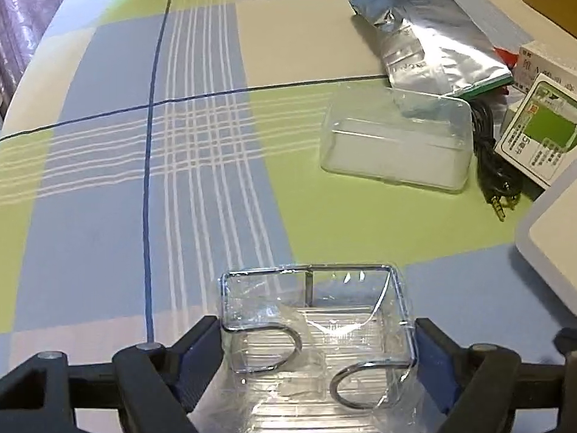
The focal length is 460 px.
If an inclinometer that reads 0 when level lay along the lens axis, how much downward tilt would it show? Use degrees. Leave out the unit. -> 49
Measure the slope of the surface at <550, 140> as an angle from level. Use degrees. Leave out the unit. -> 57
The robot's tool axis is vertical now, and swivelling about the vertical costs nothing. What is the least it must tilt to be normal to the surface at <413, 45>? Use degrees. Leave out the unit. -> 38
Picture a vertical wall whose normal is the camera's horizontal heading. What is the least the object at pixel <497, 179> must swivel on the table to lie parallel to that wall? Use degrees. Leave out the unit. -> 90
